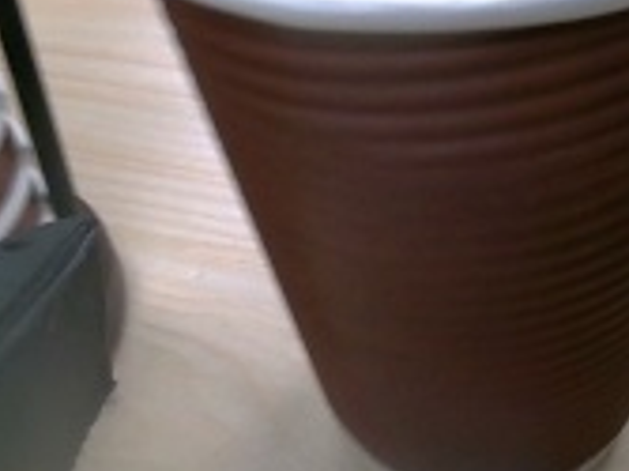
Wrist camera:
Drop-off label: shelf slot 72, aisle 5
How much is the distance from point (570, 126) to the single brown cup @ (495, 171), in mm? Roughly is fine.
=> around 9 millimetres
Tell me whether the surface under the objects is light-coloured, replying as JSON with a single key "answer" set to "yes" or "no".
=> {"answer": "yes"}
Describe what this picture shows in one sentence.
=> A brown ribbed cup with a white rim stands on a light wood-grain surface, with a dark gripper-like part at the left edge.
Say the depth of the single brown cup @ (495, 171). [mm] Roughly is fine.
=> around 84 millimetres
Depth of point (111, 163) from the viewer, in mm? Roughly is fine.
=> around 246 millimetres
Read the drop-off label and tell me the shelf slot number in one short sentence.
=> The shelf slot number is 72.
